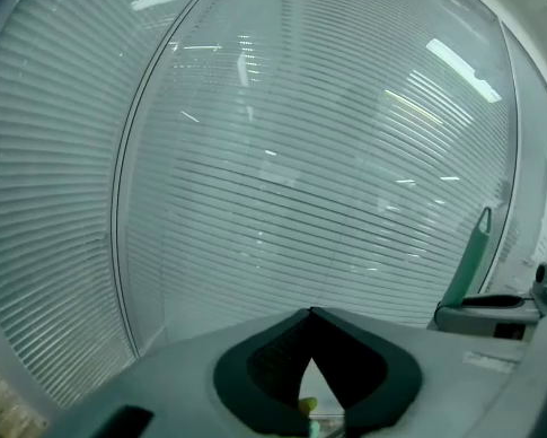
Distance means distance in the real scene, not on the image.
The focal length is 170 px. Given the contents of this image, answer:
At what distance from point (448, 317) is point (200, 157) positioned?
51.1 cm

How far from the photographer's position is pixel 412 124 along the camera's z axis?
33.3cm

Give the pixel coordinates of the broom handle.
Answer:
[468,268]

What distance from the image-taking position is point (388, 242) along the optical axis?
389 millimetres

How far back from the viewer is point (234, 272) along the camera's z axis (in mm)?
433

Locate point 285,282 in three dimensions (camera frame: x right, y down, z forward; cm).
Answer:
(3.0, 16.7, 42.6)

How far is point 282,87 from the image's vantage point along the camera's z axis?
0.354 m

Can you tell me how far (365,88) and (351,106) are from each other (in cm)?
7.4

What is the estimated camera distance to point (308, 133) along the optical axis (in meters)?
0.366

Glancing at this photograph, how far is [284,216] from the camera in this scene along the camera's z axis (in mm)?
399

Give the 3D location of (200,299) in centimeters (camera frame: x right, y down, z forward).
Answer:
(-22.0, 23.1, 46.0)

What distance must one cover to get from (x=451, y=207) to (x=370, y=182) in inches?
12.01

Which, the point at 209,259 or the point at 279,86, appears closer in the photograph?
the point at 279,86

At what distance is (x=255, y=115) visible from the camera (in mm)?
370

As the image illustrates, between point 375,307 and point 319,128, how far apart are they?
0.529m

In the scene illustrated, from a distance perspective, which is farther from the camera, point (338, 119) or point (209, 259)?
point (209, 259)

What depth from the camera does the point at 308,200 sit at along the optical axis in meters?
0.389
